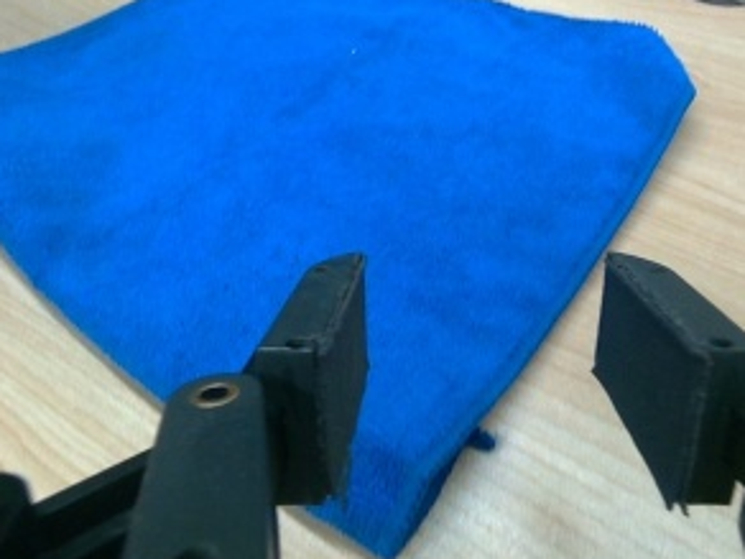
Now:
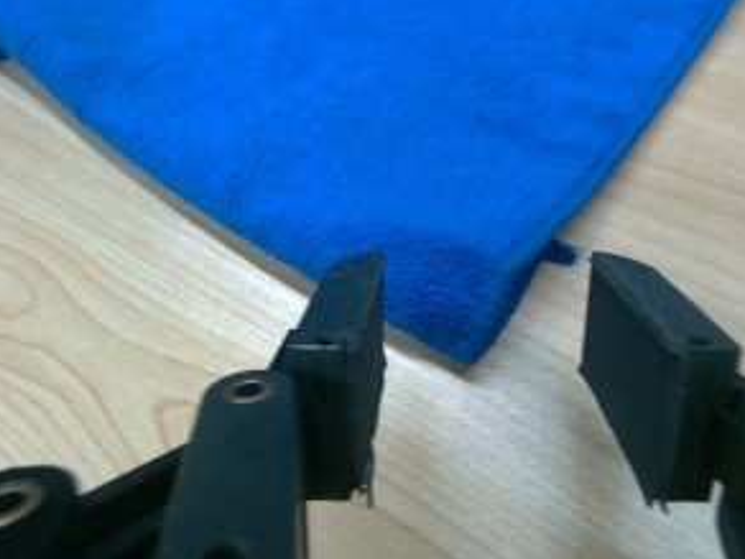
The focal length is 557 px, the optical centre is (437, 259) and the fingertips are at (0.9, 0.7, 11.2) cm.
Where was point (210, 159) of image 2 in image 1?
[158, 338]
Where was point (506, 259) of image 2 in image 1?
[423, 461]
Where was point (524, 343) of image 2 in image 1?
[445, 535]
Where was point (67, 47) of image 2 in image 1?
[31, 212]
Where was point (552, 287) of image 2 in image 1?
[474, 475]
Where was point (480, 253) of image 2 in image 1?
[399, 457]
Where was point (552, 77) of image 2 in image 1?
[482, 257]
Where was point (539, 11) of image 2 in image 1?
[474, 189]
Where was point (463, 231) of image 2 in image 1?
[386, 431]
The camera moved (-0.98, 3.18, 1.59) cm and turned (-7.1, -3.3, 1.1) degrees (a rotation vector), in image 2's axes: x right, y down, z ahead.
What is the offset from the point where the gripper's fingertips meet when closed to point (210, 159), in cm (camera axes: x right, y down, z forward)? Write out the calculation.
Same point in image 1: (158, 338)
Lens distortion: small
Corrected for the turn = (158, 338) rotated by (7.1, 3.3, -1.1) degrees = (200, 272)
Disparity in y = 272 - 159 = 113 px
Pixels from centre = 272 - 259 = 13 px
Depth = (focal length × move down - pixels from centre × move ahead) / disparity = (557 × 3.18 - 13 × 1.59) / 113 = (1771.26 - 20.67) / 113 = 1750.59 / 113 = 15.5 cm
Right of the camera = (x - centre x) × depth / focal length = (210 - 437) × 15.5 / 557 = -6.3 cm
Down from the camera = (y - centre y) × depth / focal length = (159 - 259) × 15.5 / 557 = -2.8 cm
From the fingertips = (right, down, depth) - fingertips = (-6.3, -2.8, 15.5) - (0.9, 0.7, 11.2) = (-7.2, -3.5, 4.3) cm
Would the fingertips close on that exact spot? no
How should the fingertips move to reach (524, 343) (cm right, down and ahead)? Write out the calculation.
Same point in image 1: (445, 535)
Lens distortion: small
Corrected for the turn = (445, 535) rotated by (7.1, 3.3, -1.1) degrees = (480, 454)
Disparity in y = 454 - 343 = 111 px
Pixels from centre = 454 - 259 = 195 px
Depth = (focal length × move down - pixels from centre × move ahead) / disparity = (557 × 3.18 - 195 × 1.59) / 111 = (1771.26 - 310.05) / 111 = 1461.21 / 111 = 13.2 cm
Right of the camera = (x - centre x) × depth / focal length = (524 - 437) × 13.2 / 557 = 2.1 cm
Down from the camera = (y - centre y) × depth / focal length = (343 - 259) × 13.2 / 557 = 2.0 cm
From the fingertips = (right, down, depth) - fingertips = (2.1, 2.0, 13.2) - (0.9, 0.7, 11.2) = (1.2, 1.3, 2.0) cm
Would the fingertips close on that exact spot? no
